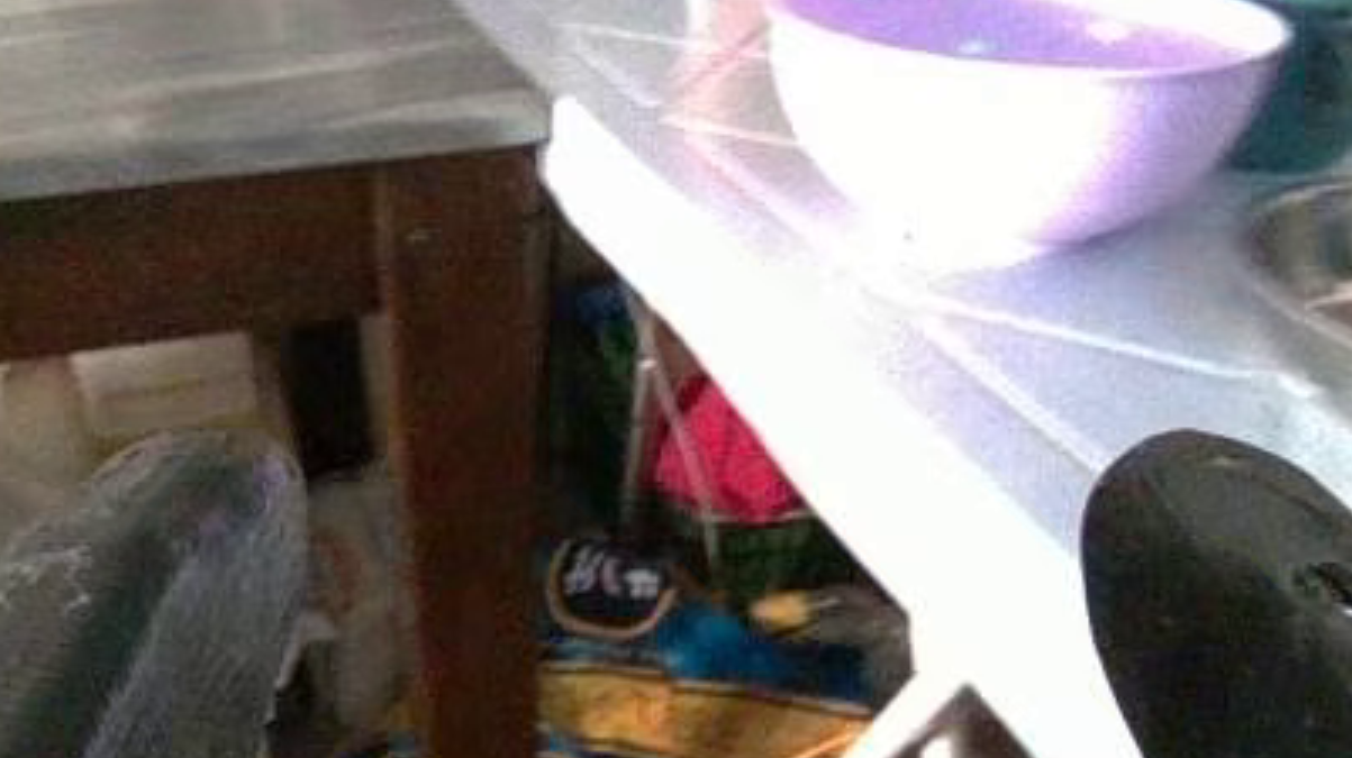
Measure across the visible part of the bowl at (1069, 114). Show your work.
Physical size ~ 12.0 cm
Opposite edges: (787, 114), (1252, 114)
Size in pixels = 1252 - 787 = 465 px
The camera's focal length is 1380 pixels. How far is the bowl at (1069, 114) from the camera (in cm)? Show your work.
Distance = focal length * physical size / size in pixels = 1380 * 12.0 / 465 = 35.6 cm
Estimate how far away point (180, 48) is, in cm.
57.7
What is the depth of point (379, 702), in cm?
102.8
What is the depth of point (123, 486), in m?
0.083
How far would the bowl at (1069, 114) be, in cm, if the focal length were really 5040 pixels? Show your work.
Distance = focal length * physical size / size in pixels = 5040 * 12.0 / 465 = 130.1 cm
